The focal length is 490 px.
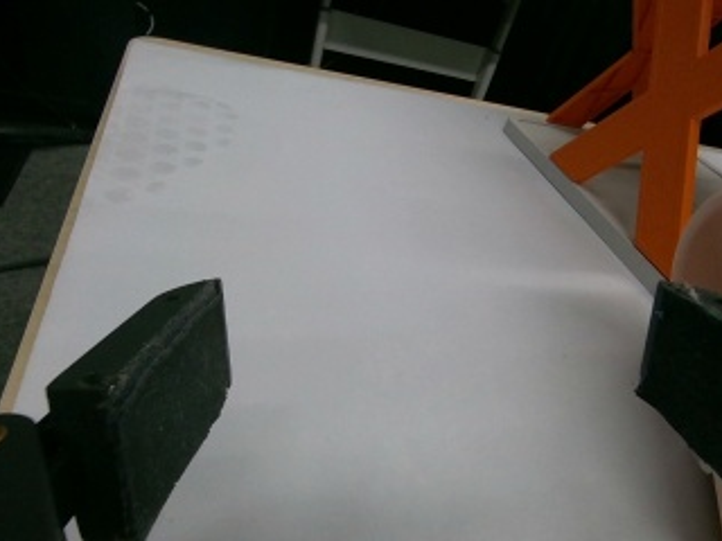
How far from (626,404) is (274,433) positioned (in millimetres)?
144

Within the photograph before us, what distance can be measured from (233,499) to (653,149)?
280 millimetres

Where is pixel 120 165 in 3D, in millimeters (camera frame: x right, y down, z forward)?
(-113, -49, 238)

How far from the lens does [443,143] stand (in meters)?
0.363

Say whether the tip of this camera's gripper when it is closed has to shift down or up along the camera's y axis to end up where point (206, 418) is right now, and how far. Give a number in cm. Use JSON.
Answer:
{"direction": "down", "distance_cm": 1.9}

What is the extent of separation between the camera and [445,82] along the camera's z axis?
2.432 m

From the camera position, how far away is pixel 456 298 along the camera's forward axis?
0.732 feet

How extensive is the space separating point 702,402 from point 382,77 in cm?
251.1

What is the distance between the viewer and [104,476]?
0.206 feet

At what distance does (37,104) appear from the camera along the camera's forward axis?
152.9 centimetres

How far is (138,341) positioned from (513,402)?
14.9 cm

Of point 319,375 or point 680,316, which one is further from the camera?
point 319,375

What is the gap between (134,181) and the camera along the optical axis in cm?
23.1

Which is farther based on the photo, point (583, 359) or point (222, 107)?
point (222, 107)

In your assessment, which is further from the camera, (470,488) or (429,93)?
(429,93)

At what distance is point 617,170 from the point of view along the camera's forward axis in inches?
15.36

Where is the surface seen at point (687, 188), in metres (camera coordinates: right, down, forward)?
(0.177, -0.045, 0.254)

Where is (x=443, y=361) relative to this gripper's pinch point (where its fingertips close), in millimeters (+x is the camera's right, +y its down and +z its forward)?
(16, 28, 78)

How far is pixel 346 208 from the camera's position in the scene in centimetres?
26.0

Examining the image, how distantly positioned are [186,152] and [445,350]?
17.0cm

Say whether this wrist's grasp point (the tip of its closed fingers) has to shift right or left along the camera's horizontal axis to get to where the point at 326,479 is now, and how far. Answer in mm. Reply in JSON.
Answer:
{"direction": "left", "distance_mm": 27}

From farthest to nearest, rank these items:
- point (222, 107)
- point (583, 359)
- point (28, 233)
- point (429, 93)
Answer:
point (28, 233), point (429, 93), point (222, 107), point (583, 359)

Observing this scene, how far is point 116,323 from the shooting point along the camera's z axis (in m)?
0.167

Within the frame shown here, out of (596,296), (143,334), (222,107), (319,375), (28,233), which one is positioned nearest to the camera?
(143,334)

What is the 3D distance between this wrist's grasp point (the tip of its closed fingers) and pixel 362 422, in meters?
0.066

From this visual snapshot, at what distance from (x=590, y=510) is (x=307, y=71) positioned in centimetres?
37.2

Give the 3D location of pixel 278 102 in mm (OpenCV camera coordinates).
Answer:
(-56, -117, 343)
